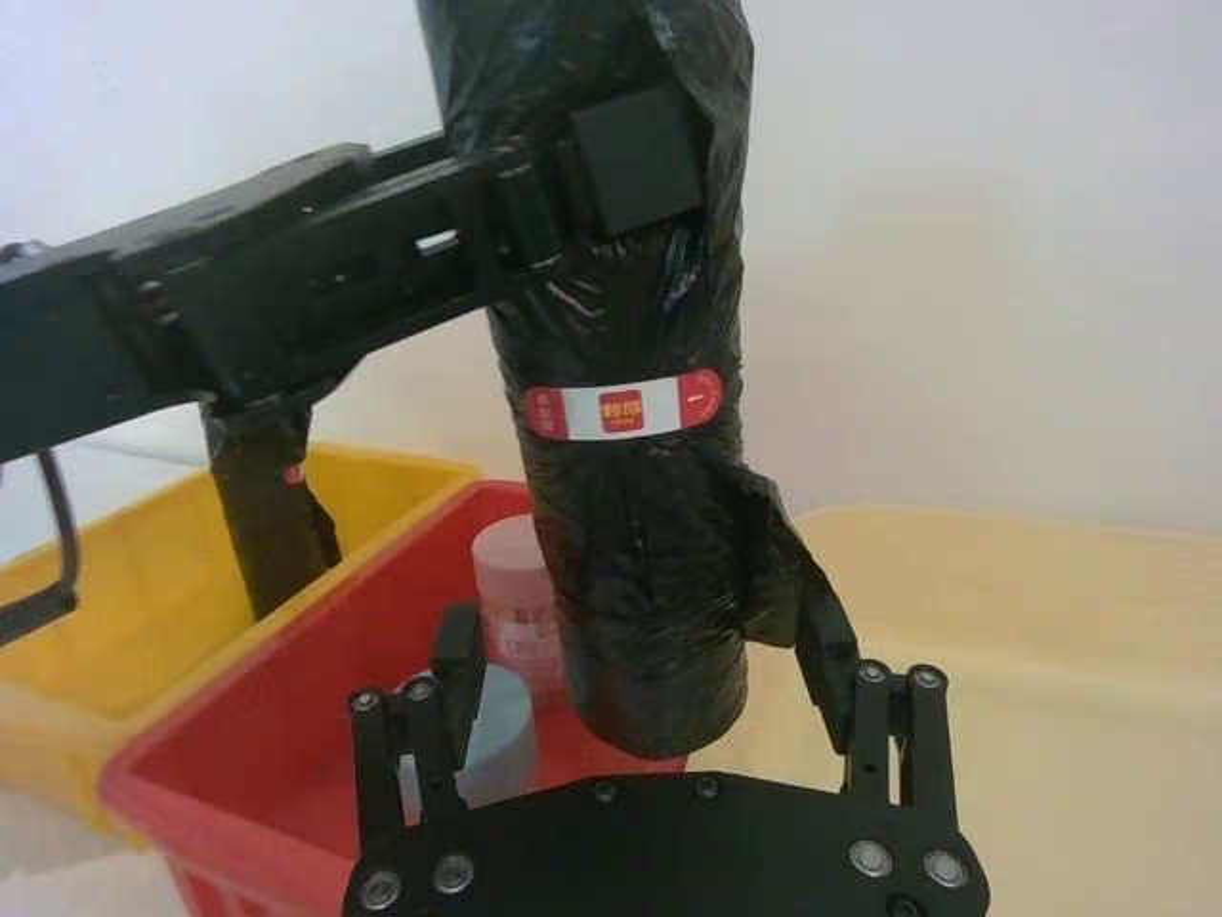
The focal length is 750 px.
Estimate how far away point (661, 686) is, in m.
0.166
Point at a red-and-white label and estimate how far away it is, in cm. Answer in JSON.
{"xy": [621, 405], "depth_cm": 13.3}
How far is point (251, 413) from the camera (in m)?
0.101
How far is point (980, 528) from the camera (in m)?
0.355
